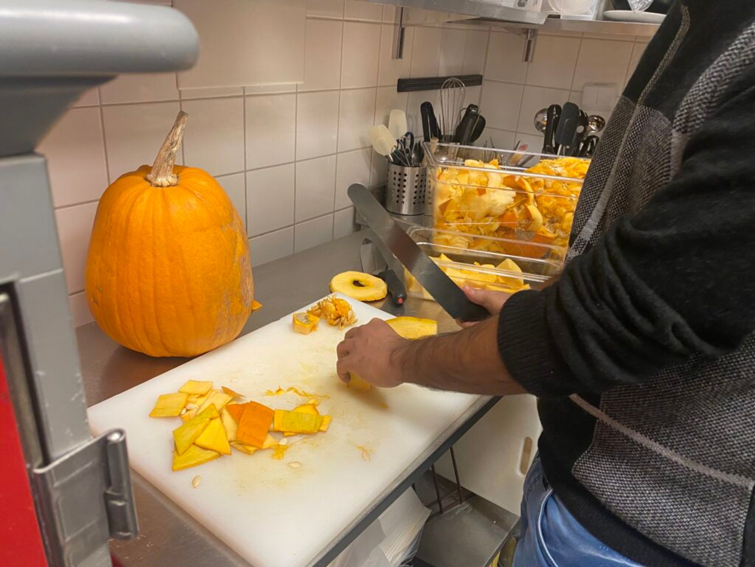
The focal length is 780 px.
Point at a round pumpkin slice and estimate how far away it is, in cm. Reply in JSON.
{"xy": [358, 286], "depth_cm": 137.3}
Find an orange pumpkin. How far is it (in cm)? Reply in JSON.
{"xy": [169, 258], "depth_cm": 105.9}
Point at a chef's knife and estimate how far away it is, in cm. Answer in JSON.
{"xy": [415, 257], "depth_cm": 123.0}
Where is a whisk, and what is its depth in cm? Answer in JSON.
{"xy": [451, 106], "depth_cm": 191.6}
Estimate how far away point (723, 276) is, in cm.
75.6
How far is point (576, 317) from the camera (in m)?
0.818
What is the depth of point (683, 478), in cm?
89.5
